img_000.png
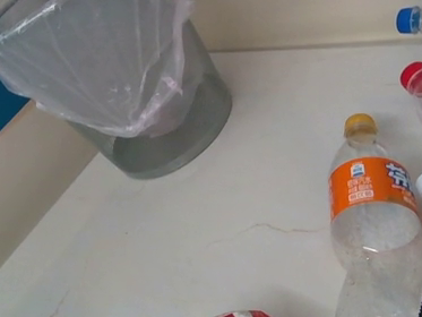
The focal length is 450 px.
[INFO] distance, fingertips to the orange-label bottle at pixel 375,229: 11.0 inches
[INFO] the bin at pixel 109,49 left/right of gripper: left
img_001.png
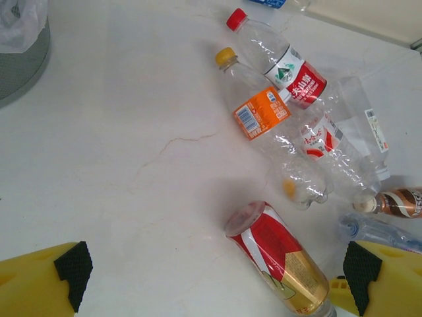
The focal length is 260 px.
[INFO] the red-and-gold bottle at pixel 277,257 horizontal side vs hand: right
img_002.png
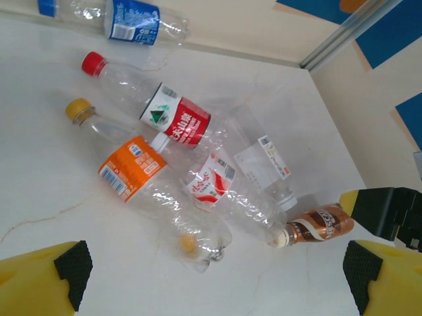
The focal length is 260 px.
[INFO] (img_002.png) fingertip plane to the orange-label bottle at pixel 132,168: 7.3 inches
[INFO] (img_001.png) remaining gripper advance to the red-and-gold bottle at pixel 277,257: 5.9 inches
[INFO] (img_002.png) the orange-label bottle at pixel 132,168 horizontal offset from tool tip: 3.6 inches left
